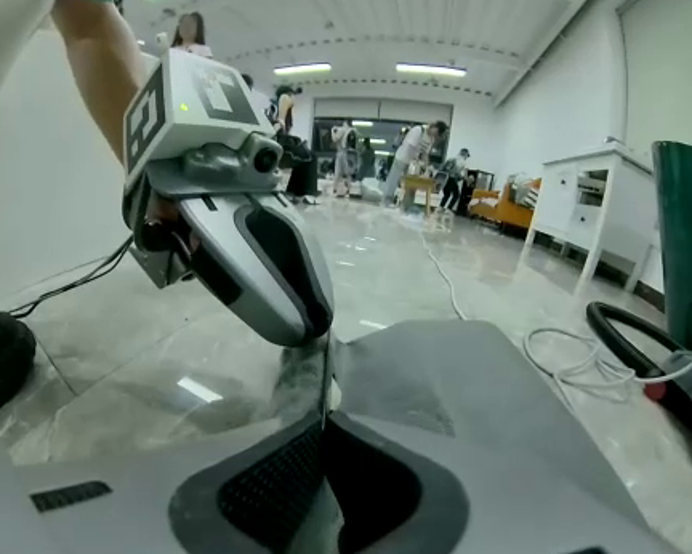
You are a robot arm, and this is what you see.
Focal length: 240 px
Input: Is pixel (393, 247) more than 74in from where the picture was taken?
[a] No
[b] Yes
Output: a
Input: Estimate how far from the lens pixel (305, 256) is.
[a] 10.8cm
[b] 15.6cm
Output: b
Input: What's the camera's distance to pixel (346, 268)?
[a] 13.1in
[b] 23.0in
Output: b
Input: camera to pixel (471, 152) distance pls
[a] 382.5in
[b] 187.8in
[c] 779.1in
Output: b
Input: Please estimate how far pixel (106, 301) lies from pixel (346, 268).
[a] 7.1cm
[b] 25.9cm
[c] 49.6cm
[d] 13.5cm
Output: c
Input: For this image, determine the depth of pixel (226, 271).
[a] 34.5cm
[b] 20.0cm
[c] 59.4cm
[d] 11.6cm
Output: d
